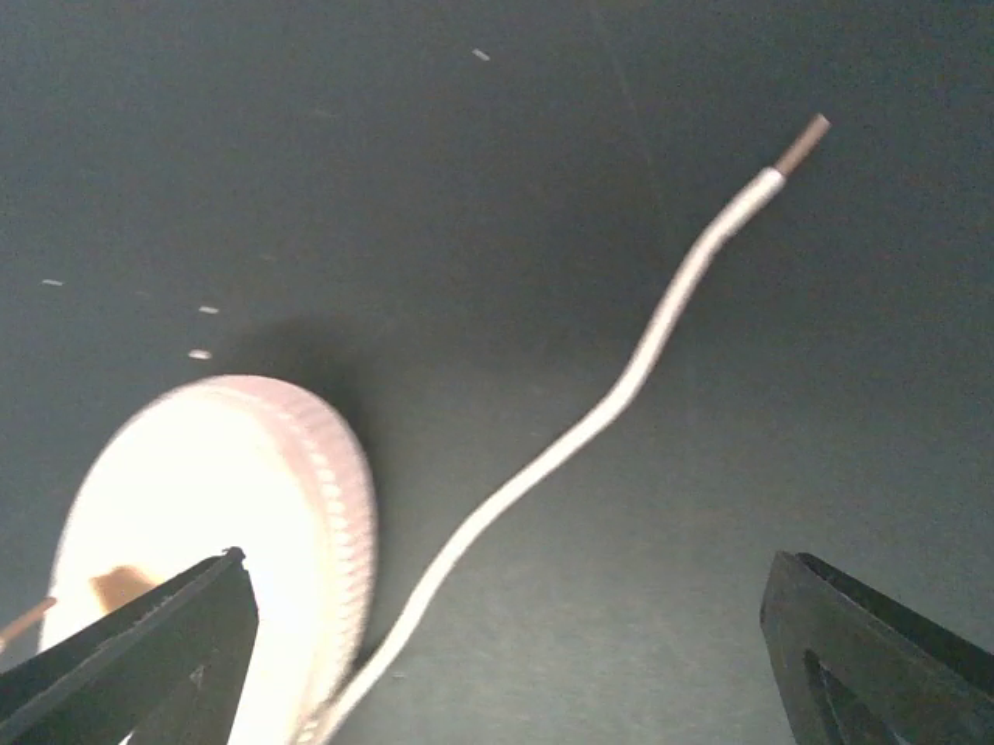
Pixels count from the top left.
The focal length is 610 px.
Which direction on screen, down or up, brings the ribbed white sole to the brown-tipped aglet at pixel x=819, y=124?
up
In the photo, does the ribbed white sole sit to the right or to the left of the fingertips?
left
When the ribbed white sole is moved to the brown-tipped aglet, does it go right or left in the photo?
right
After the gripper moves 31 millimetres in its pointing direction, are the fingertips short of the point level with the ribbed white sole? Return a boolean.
True
